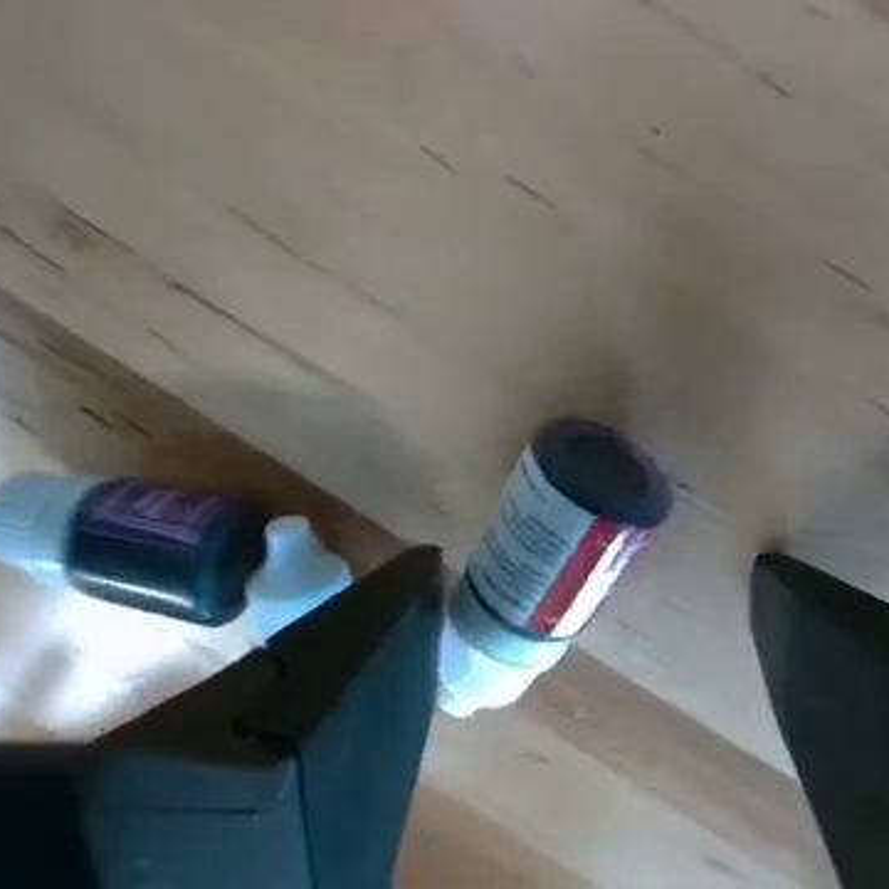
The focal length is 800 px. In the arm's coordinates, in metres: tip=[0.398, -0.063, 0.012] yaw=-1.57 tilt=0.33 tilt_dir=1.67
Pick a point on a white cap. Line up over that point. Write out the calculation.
White cap: at (20, 514)
Spot straight below the gripper: (617, 590)
Error right in the image ≈ -0.089 m
Error up in the image ≈ 0.005 m
Image right, in the arm's axes = (cos(yaw), sin(yaw)) = (cos(-1.57), sin(-1.57)) = (0.001, -1.000)
Image up, in the arm's axes = (-sin(yaw), cos(yaw)) = (1.000, 0.001)
Move = error right * image right + error up * image up = -0.089 * (0.001, -1.000) + 0.005 * (1.000, 0.001) = (0.005, 0.089) m
New position = tip + move = (0.398, -0.063) + (0.005, 0.089) = (0.403, 0.026) m
Distance to move = sqrt(0.005^2 + 0.089^2) = 0.089 m
Lined up already (within 0.02 m)? 0.089 >= 0.02, so no
